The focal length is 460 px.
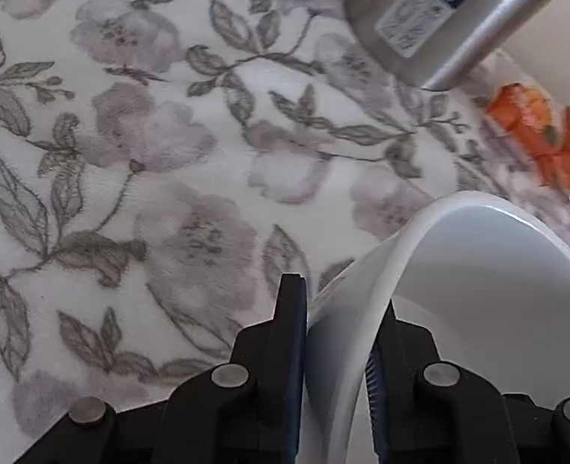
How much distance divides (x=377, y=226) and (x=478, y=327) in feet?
0.428

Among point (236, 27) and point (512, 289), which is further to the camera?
point (236, 27)

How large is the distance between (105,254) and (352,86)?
0.206 m

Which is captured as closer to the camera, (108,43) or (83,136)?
(83,136)

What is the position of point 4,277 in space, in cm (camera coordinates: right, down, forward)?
(-13.3, 2.6, 18.8)

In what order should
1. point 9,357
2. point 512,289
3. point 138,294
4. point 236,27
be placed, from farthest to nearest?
point 236,27 → point 138,294 → point 9,357 → point 512,289

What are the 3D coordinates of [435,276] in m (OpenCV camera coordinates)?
(0.049, 0.015, 0.146)

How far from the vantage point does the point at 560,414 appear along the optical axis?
0.066 m

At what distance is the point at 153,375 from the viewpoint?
20.4 centimetres

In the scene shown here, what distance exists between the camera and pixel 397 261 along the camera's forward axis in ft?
0.302

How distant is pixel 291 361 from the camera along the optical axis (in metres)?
0.088

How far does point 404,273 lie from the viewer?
5.91 inches

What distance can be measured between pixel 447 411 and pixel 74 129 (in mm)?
220

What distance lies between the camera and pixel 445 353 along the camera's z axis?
0.161m

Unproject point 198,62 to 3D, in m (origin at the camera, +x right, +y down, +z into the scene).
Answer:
(-0.055, -0.103, 0.268)

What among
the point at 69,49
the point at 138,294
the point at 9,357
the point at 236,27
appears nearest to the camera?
the point at 9,357

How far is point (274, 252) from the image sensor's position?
0.249 m

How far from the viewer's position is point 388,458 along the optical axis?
69mm

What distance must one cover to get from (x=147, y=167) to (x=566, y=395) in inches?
8.51

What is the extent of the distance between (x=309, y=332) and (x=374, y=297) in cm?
2.5

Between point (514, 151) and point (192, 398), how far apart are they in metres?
0.374

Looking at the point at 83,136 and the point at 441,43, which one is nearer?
the point at 83,136

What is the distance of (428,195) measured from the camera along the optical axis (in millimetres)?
303
